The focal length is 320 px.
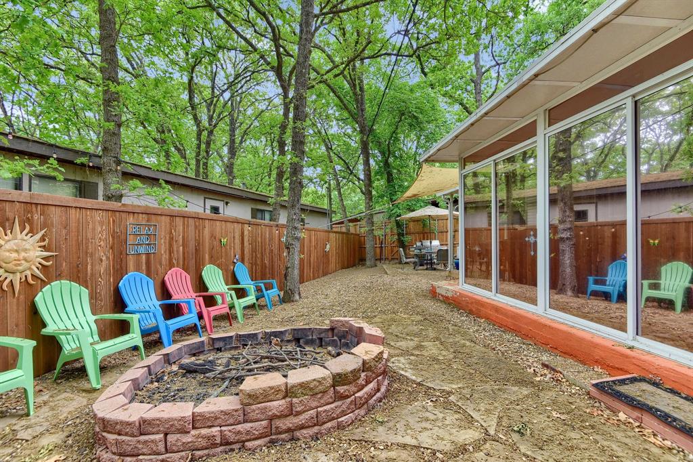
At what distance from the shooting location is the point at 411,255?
13609 millimetres

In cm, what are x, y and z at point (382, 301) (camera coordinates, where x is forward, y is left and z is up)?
(586, -65, -127)

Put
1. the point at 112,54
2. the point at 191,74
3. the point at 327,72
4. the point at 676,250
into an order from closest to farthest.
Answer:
the point at 676,250 → the point at 112,54 → the point at 327,72 → the point at 191,74

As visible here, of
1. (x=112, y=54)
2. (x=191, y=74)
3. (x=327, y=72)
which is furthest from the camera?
(x=191, y=74)

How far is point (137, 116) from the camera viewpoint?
5504mm

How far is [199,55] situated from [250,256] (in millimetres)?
7107

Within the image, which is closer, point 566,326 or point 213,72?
point 566,326

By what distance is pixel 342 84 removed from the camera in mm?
14086

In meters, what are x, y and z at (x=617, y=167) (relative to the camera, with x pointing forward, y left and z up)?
(2.81, -2.36, 0.55)

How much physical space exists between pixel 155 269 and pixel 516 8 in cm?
892

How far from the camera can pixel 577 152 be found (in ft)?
10.7

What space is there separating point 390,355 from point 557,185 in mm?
2563

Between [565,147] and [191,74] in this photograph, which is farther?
[191,74]

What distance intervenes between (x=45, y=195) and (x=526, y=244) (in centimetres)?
510

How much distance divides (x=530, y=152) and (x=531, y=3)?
7.49m

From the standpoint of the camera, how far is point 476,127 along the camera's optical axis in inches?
171

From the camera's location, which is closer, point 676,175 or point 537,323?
point 676,175

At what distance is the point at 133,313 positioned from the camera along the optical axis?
3.27m

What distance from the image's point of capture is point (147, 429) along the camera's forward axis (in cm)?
158

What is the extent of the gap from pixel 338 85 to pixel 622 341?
13.7 m

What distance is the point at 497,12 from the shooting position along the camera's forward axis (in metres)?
7.28

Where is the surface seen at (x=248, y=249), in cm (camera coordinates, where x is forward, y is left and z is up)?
(620, 188, -36)

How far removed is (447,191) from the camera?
8023 millimetres
